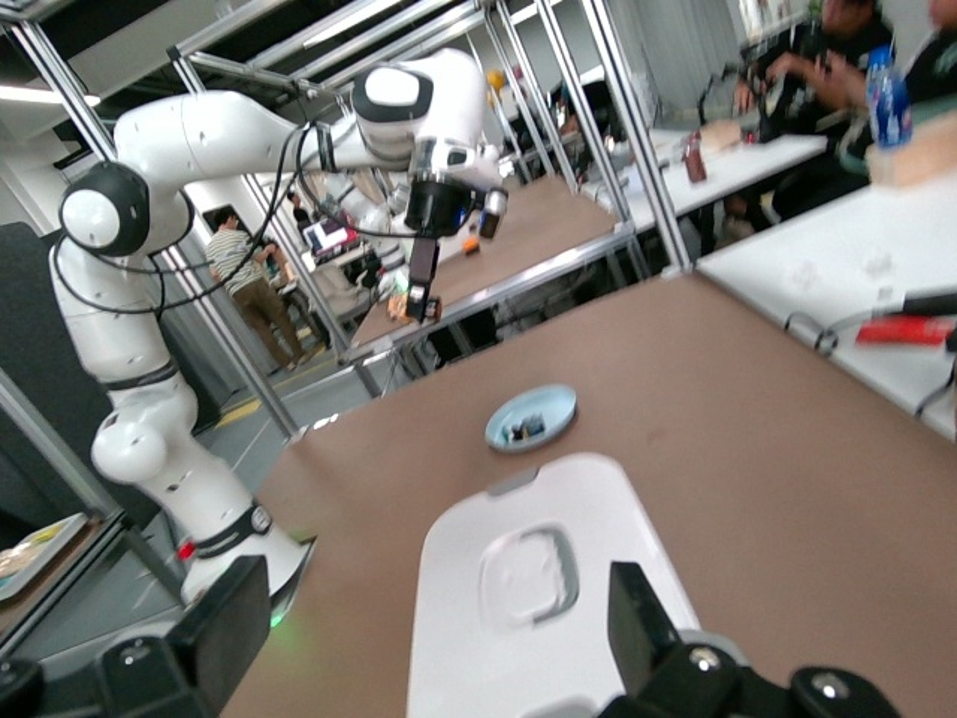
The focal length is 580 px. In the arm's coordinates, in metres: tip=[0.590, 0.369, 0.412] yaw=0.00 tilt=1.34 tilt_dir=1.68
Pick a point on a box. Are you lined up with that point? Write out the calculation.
Box: pixel (494, 658)
Going straight down, the gripper lands: below the picture
Error right in the picture ≈ -0.092 m
Error up in the picture ≈ 0.198 m
Picture right, in the arm's axes = (cos(yaw), sin(yaw)) = (cos(0.00), sin(0.00)) = (1.000, 0.000)
Picture up, in the arm's axes = (-sin(yaw), cos(yaw)) = (0.000, 1.000)
Move = error right × picture right + error up × picture up = -0.092 × (1.000, 0.000) + 0.198 × (0.000, 1.000) = (-0.092, 0.198) m
Goal = tip + move = (0.590, 0.369) + (-0.092, 0.198) = (0.498, 0.567) m
Distance to move = √((-0.092)² + 0.198²) = 0.218 m
Lined up (within 0.02 m)? 0.218 ≥ 0.02, so no
